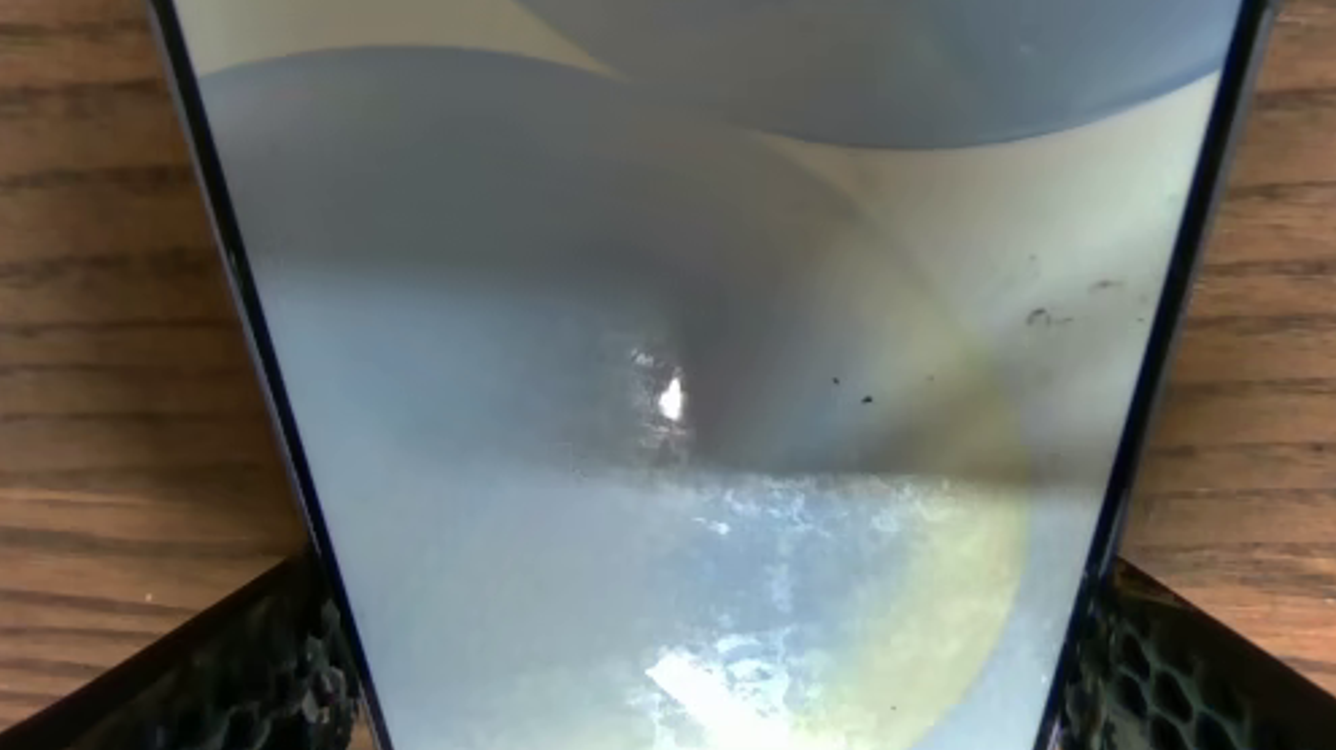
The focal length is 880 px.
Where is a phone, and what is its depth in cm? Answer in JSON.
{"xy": [713, 98], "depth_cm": 6.0}
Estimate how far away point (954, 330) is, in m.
0.068
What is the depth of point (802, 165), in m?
0.062
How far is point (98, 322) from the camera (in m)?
0.081
